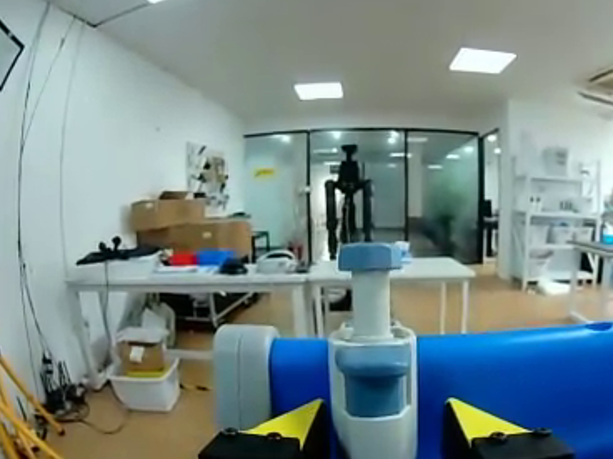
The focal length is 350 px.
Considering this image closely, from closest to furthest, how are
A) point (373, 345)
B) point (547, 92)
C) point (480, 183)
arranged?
point (373, 345)
point (547, 92)
point (480, 183)

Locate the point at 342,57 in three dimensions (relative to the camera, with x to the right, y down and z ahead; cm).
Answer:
(29.2, -183.2, 343.0)

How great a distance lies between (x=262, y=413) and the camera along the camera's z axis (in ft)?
0.354

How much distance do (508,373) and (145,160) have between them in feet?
11.806

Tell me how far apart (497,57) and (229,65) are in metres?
2.765

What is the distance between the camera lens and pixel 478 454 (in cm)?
5.8

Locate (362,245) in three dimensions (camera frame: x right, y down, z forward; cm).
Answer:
(1.5, 0.4, 9.4)

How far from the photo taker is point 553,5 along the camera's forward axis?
5.741 feet

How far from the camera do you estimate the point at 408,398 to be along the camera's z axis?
0.081 m

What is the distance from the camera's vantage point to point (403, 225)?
5.676 meters

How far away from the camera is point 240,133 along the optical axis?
5.834 m

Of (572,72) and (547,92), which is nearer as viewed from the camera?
(572,72)

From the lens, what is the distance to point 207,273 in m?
1.740

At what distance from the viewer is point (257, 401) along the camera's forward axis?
109 millimetres

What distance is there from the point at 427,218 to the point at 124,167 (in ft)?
15.035

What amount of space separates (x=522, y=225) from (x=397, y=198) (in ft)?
7.224

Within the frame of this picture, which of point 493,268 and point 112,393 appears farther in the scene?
point 493,268

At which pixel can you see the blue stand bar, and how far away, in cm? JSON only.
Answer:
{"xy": [585, 381], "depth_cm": 9.4}
